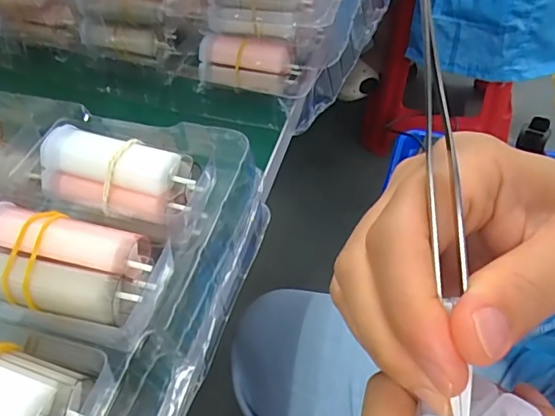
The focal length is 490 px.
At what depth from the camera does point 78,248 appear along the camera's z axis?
0.602 feet

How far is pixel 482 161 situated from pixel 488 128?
1299 millimetres

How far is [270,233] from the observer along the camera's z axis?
47.46 inches

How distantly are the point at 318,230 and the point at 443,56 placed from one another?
50.6 cm

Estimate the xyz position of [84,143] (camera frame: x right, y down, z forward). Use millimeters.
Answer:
(-87, -29, 221)

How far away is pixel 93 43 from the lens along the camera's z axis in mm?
369

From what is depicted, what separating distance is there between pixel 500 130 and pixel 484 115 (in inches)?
2.84

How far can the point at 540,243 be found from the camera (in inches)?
5.49

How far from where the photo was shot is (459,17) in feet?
3.48

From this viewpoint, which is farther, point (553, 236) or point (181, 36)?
point (181, 36)

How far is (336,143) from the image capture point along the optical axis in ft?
4.47

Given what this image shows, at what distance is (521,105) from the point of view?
5.086 feet

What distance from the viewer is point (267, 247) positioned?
1211 mm

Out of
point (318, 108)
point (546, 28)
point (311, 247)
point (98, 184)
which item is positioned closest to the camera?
point (98, 184)

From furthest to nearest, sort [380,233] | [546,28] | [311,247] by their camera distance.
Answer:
[311,247] → [546,28] → [380,233]

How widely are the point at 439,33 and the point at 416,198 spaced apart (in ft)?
3.50

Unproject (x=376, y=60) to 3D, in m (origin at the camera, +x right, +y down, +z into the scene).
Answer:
(0.266, -0.397, 1.316)

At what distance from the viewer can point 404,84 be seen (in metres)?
1.39

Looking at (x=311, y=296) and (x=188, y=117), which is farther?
(x=311, y=296)

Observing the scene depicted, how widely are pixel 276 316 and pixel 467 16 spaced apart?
87.4cm

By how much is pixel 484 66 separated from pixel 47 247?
3.678ft

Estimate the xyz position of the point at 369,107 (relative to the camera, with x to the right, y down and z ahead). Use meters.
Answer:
(0.264, -0.288, 1.400)

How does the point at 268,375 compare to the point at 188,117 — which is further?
the point at 268,375
